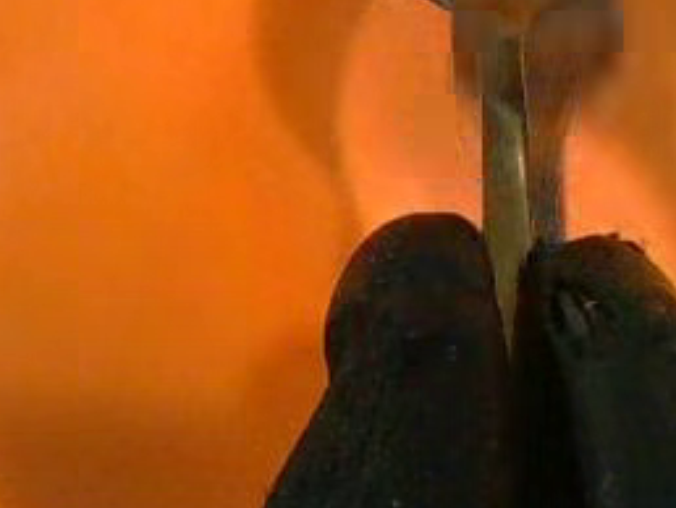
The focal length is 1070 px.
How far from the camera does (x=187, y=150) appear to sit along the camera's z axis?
5.82 inches

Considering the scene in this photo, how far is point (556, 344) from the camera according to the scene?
0.076 meters

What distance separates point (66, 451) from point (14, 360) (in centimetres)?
1.3

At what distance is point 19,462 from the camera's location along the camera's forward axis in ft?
0.406

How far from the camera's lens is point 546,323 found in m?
0.080

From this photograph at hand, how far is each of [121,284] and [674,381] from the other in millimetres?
85

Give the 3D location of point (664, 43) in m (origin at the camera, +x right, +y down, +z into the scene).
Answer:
(0.046, -0.030, 0.146)

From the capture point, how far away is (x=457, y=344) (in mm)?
74

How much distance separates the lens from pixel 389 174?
154 mm

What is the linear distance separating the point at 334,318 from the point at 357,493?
0.083ft

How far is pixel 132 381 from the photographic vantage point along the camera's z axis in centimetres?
13.3

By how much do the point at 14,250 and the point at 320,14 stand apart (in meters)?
0.054

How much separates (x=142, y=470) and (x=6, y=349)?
0.022 m

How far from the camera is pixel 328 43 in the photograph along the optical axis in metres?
0.155

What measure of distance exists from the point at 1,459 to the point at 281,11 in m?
0.070

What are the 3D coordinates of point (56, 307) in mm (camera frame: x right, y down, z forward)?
(-34, 6, 134)

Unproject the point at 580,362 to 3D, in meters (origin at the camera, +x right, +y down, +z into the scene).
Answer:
(0.017, 0.007, 0.073)

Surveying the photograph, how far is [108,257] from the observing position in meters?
0.140
